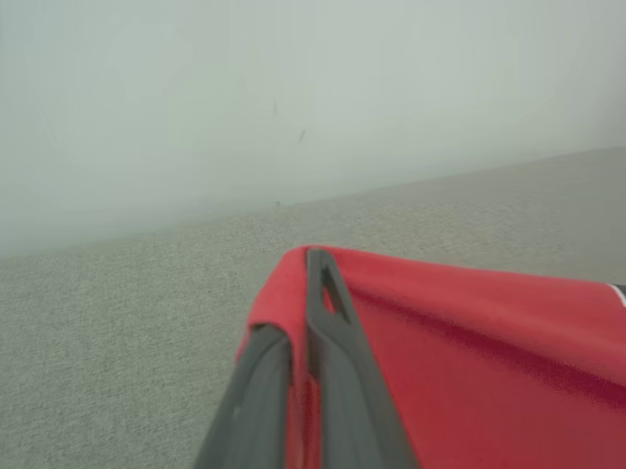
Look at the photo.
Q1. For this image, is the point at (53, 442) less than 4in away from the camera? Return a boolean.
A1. false

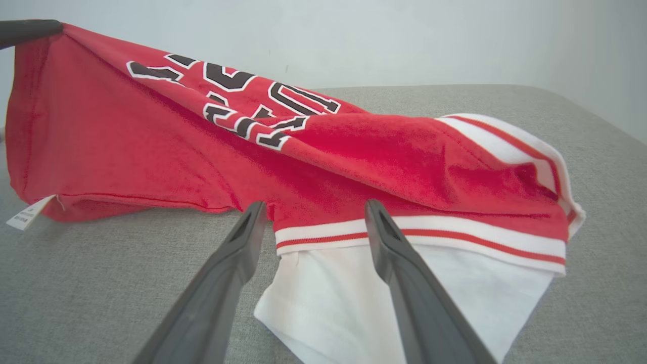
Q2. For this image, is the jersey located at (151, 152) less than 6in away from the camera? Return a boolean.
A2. false

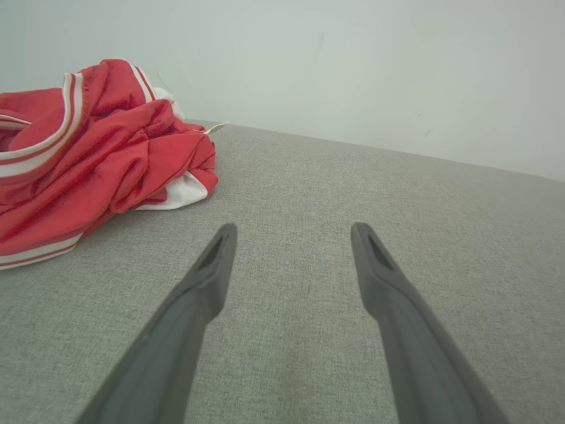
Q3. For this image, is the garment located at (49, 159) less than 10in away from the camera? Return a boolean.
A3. true

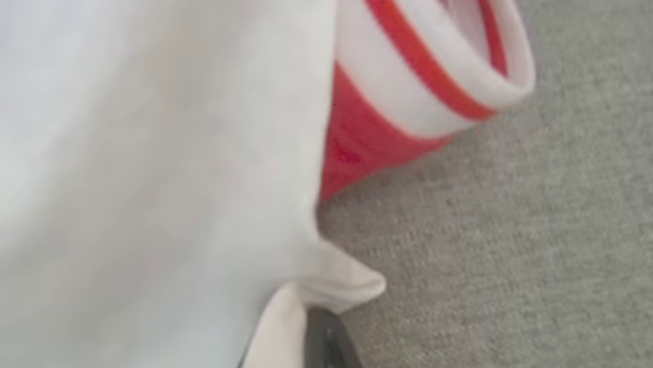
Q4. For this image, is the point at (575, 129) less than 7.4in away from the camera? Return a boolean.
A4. true

